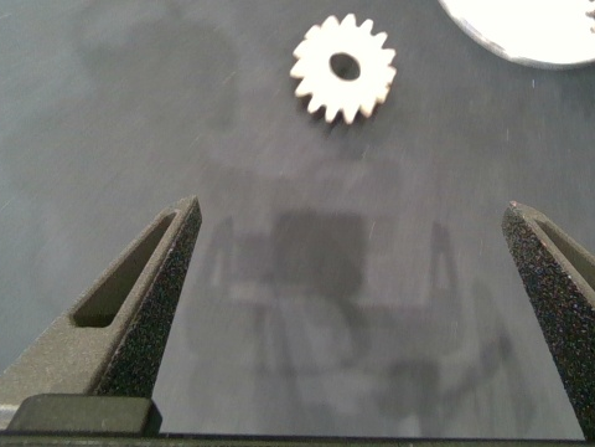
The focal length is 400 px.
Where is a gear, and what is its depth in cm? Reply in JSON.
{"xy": [347, 85], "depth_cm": 16.7}
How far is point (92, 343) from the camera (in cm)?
7.3
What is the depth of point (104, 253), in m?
0.181
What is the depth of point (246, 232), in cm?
18.7
